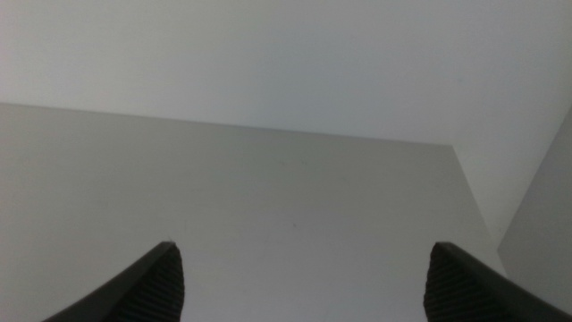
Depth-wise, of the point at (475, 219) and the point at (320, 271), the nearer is the point at (320, 271).
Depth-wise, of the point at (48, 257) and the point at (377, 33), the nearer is the point at (48, 257).
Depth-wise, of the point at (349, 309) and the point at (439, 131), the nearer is the point at (349, 309).
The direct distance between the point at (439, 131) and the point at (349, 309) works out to 34.3 centimetres.
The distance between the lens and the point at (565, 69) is 53.9 centimetres.
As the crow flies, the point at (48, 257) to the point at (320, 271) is 28.3 centimetres.
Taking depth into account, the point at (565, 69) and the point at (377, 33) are 25.4 centimetres apart.
